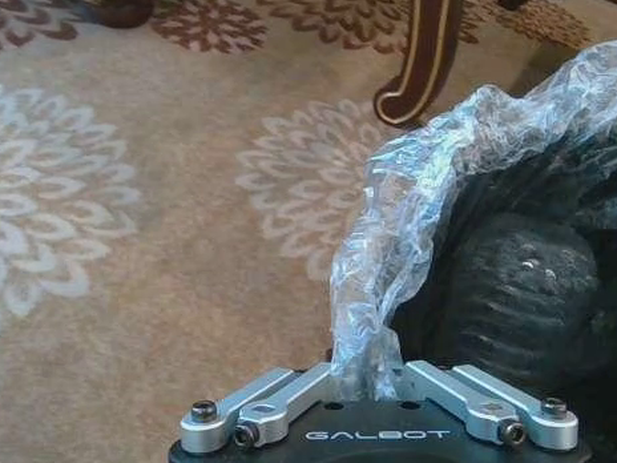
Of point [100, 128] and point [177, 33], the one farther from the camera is point [177, 33].
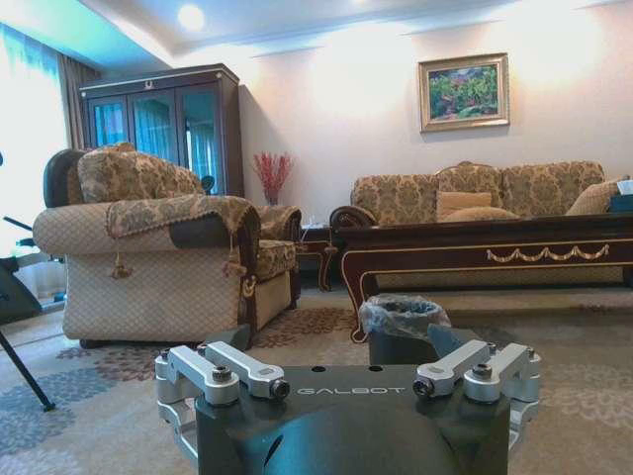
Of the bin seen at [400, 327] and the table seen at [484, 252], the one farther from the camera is the table.
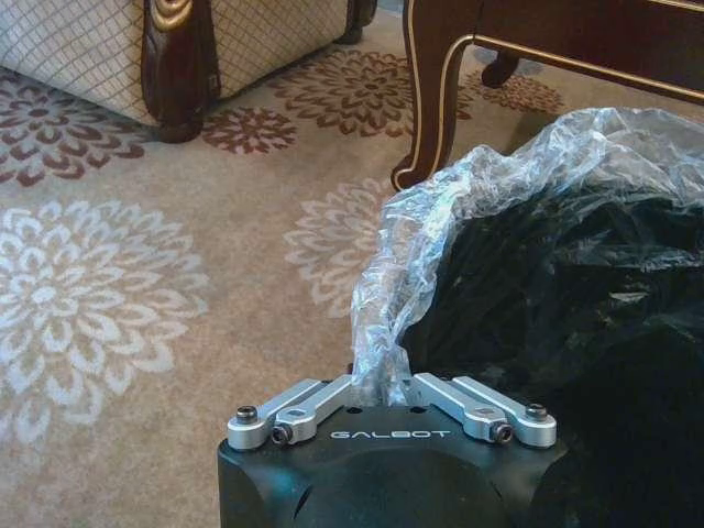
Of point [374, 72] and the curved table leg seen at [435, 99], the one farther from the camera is point [374, 72].
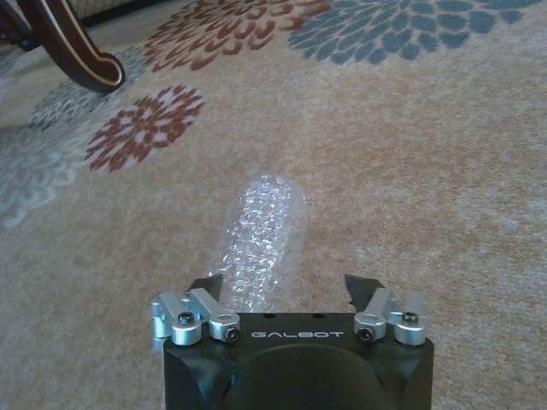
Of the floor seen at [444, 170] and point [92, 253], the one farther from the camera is point [92, 253].
